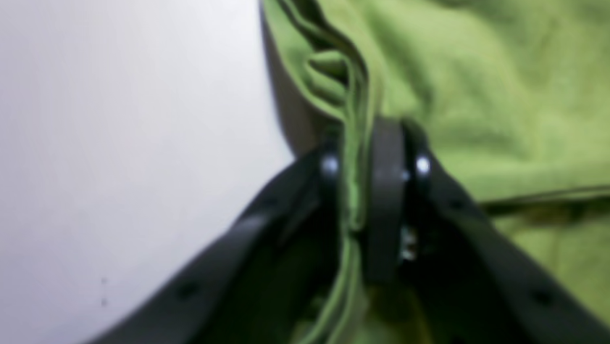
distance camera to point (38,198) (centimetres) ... 13.6
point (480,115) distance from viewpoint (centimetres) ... 12.4
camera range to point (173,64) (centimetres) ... 13.9
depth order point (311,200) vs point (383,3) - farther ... point (383,3)
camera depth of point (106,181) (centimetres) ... 13.7
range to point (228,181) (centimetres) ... 13.8
